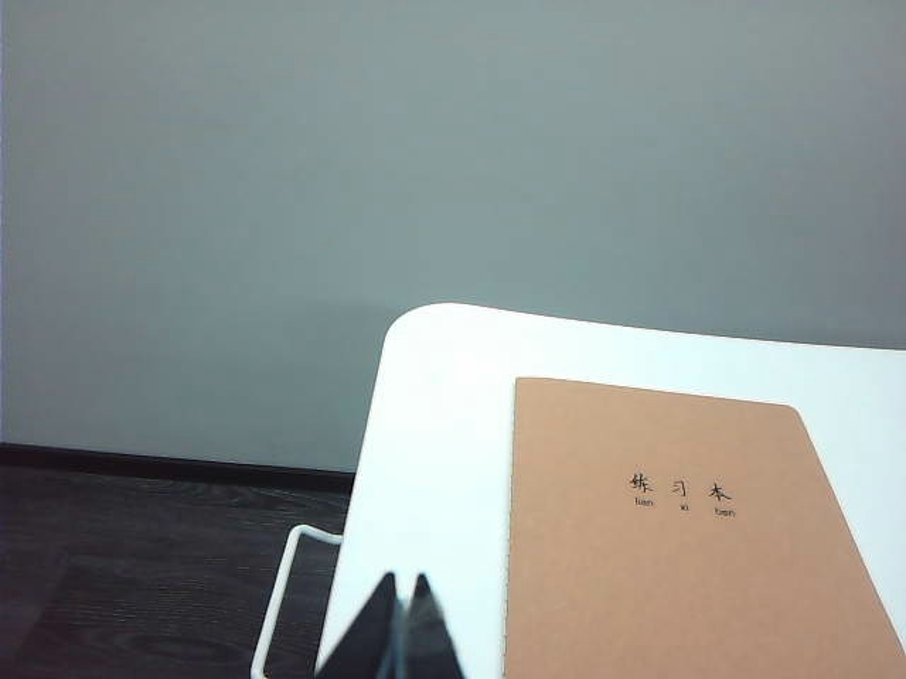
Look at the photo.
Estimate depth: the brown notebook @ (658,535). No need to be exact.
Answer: 330 mm.
